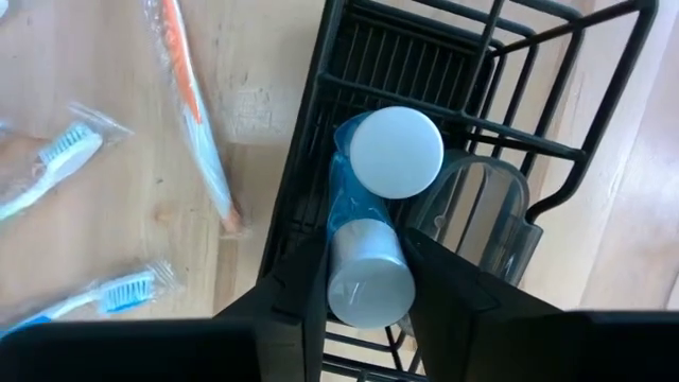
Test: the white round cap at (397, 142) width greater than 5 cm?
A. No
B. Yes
A
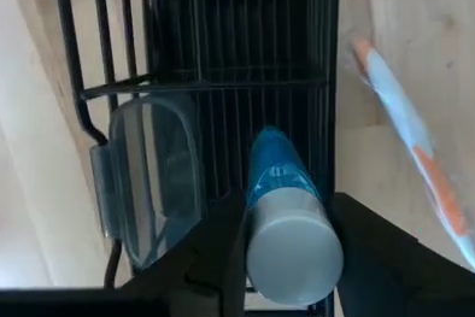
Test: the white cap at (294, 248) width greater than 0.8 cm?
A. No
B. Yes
B
